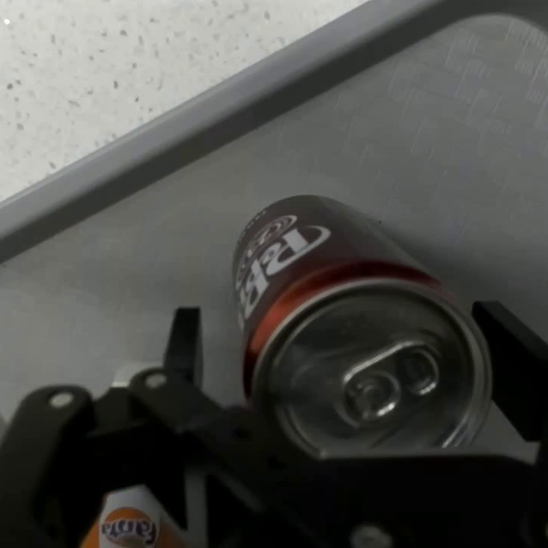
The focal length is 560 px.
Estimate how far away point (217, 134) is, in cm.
20.1
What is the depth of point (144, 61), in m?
0.20
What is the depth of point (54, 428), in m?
0.10
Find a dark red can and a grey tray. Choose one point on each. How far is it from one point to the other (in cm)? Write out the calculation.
Dark red can: at (368, 377), depth ≈ 13.5 cm
Grey tray: at (415, 116), depth ≈ 20.9 cm
Gap in the image plane ≈ 9.1 cm
Depth gap = 20.9 - 13.5 = 7.4 cm
Total distance = sqrt(gap in the image plane^2 + depth gap^2) = sqrt(9.1^2 + 7.4^2) = 11.7 cm
